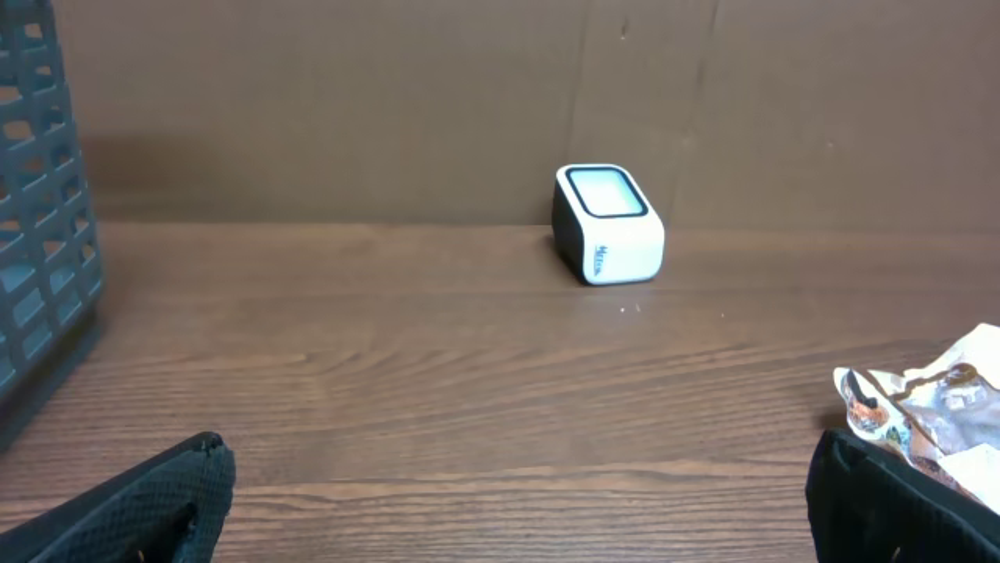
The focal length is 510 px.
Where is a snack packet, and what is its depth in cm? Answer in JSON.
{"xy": [922, 405], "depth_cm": 34.2}
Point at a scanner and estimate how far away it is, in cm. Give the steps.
Position in the image: (610, 222)
Edge pixels: (552, 225), (663, 225)
Apparent span = 663 - 552 = 111 px
Actual span ≈ 11.7 cm
Distance from the camera = focal length × actual span / apparent span = 510 × 11.7 / 111 = 53.8 cm
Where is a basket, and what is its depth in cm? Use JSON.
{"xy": [39, 221], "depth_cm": 30.5}
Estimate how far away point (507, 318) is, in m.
0.449
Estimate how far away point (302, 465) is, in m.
0.298
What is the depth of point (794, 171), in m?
0.638
